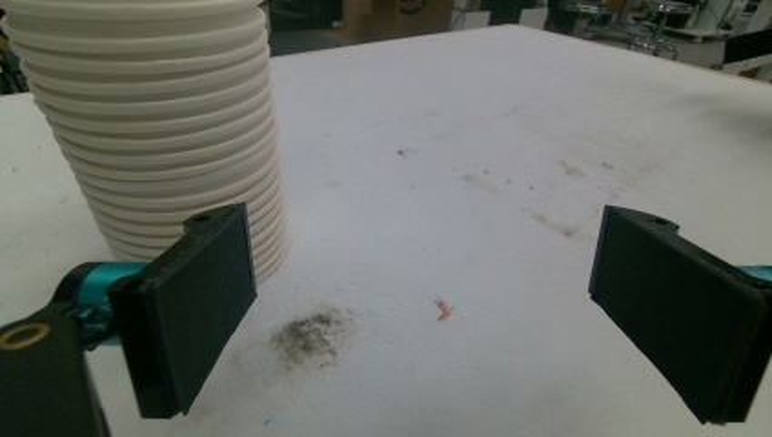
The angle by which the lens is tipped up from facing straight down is 53 deg.
